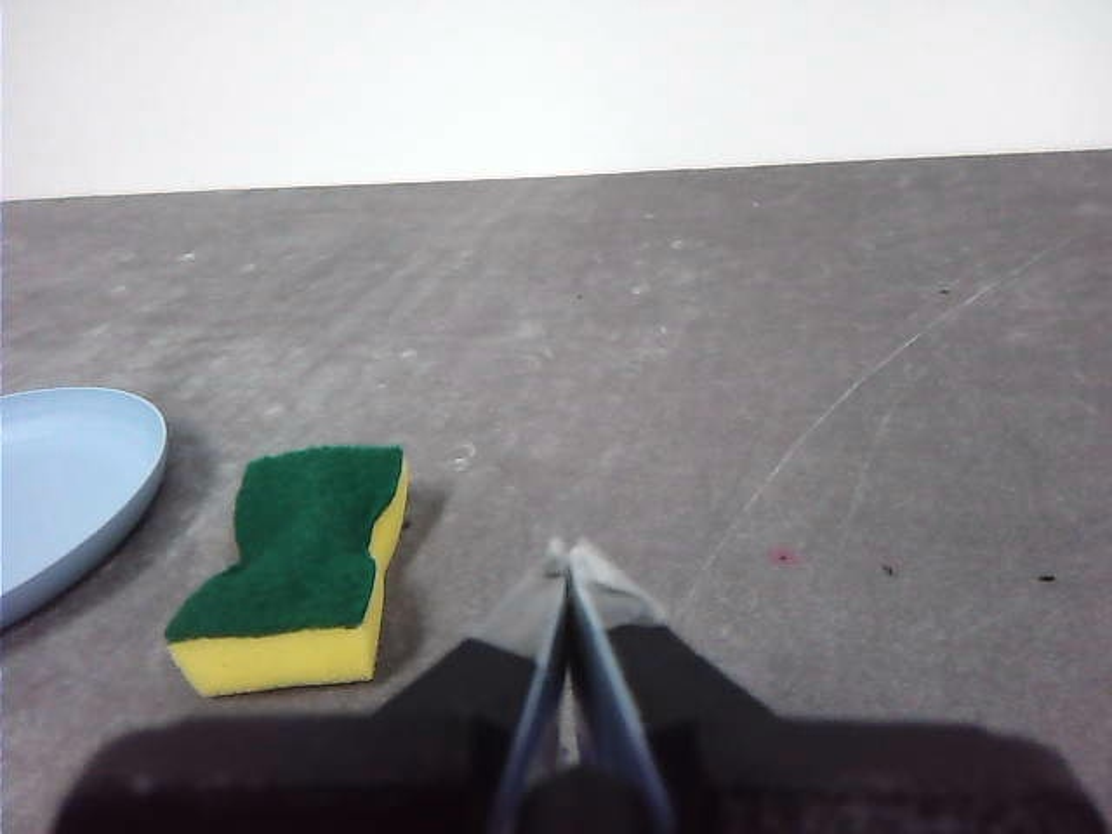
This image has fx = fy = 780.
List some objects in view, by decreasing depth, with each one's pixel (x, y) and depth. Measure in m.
1. light blue plate: [80, 466]; 0.399 m
2. green and yellow sponge: [317, 530]; 0.294 m

